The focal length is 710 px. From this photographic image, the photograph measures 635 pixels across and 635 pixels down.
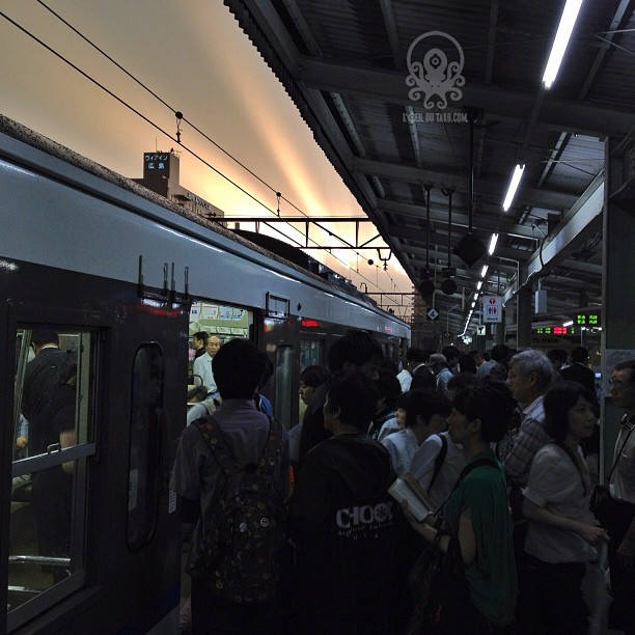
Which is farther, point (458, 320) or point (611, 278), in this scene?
point (458, 320)

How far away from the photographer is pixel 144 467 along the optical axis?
2818mm

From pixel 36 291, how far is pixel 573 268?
15137 mm

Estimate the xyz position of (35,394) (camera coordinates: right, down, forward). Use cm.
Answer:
(-92, 25, 232)

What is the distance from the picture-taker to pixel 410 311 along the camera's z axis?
5294 cm

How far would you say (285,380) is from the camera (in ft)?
17.4

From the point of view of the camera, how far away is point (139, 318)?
277 cm

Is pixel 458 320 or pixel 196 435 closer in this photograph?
pixel 196 435

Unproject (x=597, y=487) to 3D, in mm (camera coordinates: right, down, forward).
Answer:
(1516, 920, 3865)

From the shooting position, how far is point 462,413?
275cm

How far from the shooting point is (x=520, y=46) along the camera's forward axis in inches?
228

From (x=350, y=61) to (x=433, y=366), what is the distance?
4.40m

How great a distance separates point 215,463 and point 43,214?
1.06m

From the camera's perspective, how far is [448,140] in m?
8.91

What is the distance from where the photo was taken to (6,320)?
1.95m

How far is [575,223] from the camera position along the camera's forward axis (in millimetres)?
9547

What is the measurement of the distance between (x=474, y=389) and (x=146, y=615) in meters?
1.56

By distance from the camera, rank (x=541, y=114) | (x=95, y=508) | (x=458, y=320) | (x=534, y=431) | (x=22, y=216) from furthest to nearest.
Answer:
(x=458, y=320)
(x=541, y=114)
(x=534, y=431)
(x=95, y=508)
(x=22, y=216)

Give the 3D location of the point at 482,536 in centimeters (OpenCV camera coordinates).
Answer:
(57, 76, 245)

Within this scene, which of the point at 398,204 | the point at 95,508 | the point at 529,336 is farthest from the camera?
the point at 529,336

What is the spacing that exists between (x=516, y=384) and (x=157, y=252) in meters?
2.25

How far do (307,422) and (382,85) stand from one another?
4476mm
